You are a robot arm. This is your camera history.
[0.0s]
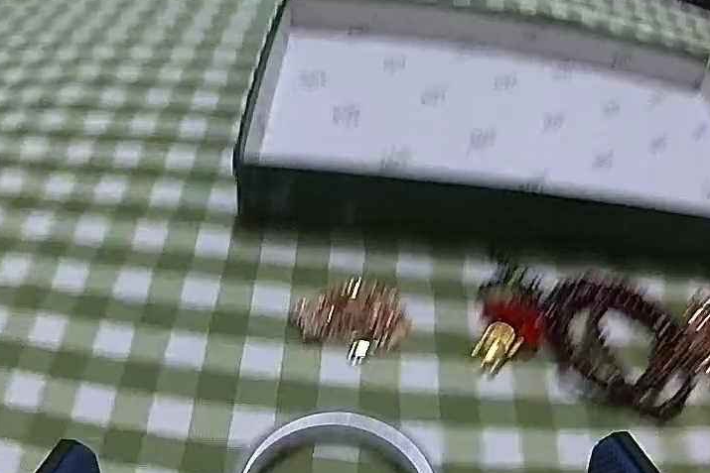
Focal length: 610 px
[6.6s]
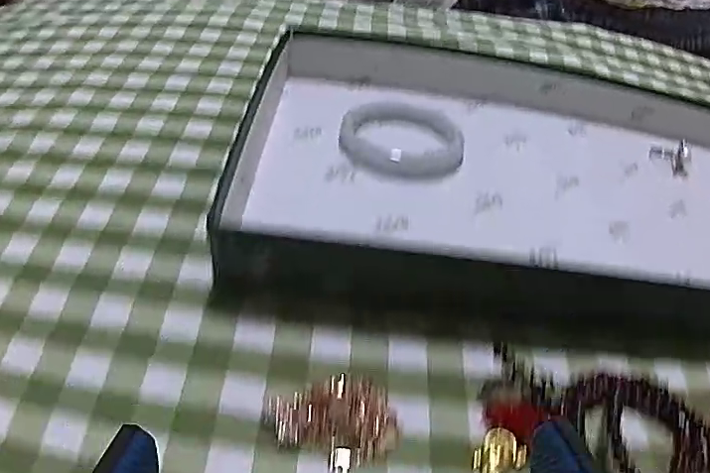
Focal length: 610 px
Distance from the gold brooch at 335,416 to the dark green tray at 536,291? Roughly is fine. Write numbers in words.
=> ninety millimetres
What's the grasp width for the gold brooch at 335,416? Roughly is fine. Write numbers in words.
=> forty millimetres
